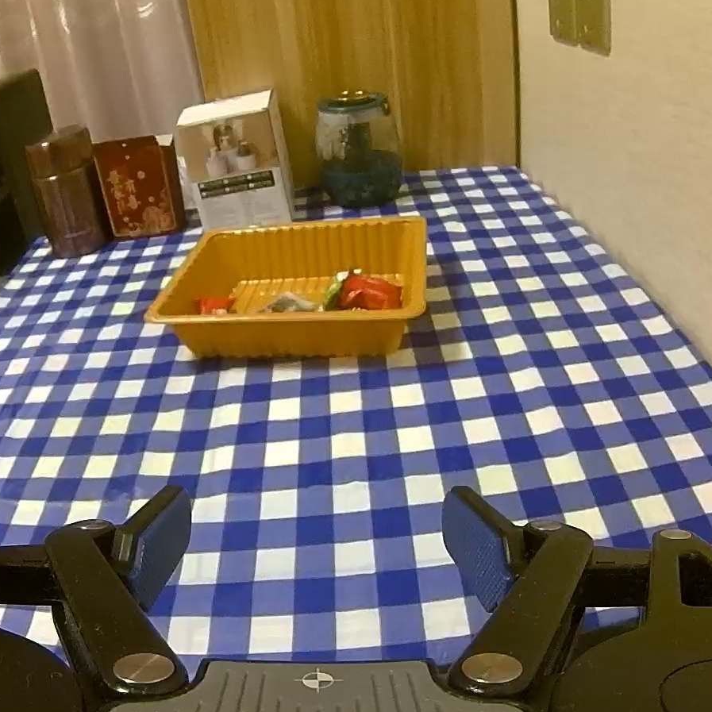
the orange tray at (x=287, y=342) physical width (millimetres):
271
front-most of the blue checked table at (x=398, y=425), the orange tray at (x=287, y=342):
blue checked table
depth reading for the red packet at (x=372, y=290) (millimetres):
614
